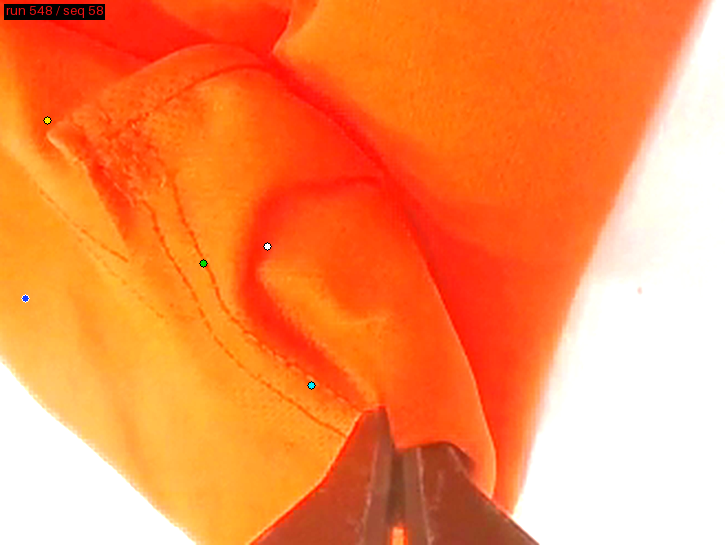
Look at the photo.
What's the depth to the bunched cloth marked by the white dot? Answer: The camera is 15.4 cm from the bunched cloth marked by the white dot.
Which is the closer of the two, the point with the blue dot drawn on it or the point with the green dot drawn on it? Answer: the point with the green dot drawn on it
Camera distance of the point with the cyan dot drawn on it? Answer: Depth: 15.3 cm.
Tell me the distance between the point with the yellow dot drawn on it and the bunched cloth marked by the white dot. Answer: My estimate is 5.7 cm.
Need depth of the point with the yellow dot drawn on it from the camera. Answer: It's 17.6 cm away.
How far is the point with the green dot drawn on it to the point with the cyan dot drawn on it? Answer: roughly 3.0 cm
